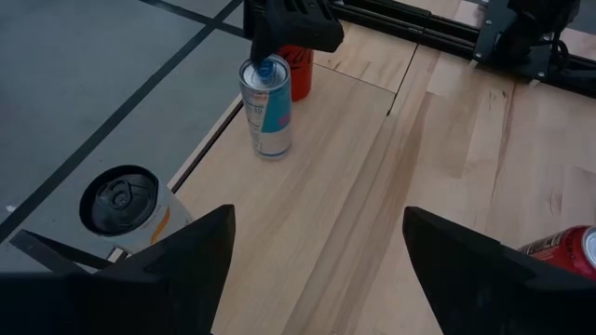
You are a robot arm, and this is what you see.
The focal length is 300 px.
If the black-topped can at pixel column 131, row 210 were in the middle of the frame, which direction, left or right, would the camera turn to put the red can at pixel column 565, row 249 there instead?
right
Suppose someone pokes the black-topped can at pixel column 131, row 210 so it slides left in the picture; does it go toward the centre or away from the centre of the frame?
away from the centre
Is a left pan the correct fix for the red can at pixel column 565, row 249 being off-centre?
no
